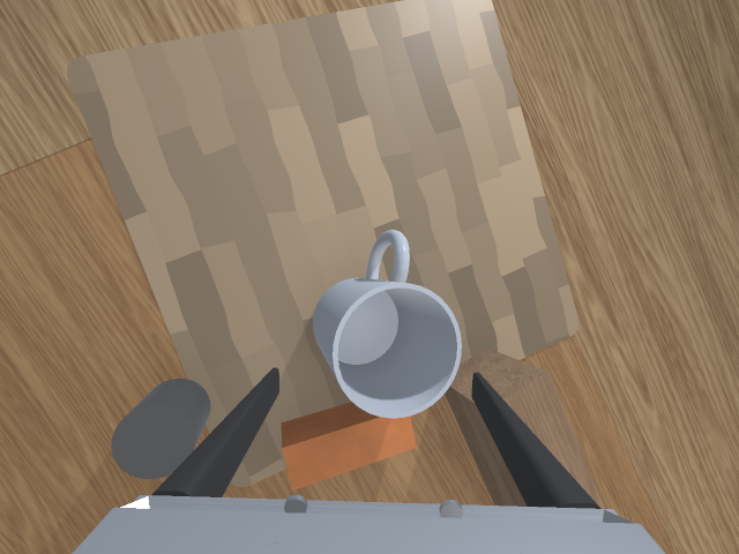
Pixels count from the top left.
Straight-line distance, pixel (137, 1) to the cylinder at (162, 429): 101 centimeters.
The mug at (388, 337) sits 32 centimeters from the camera.
In this image, the depth of pixel (84, 106) is roughly 26 centimeters.
The distance from pixel (84, 106) to the block at (341, 442) is 31 centimeters.
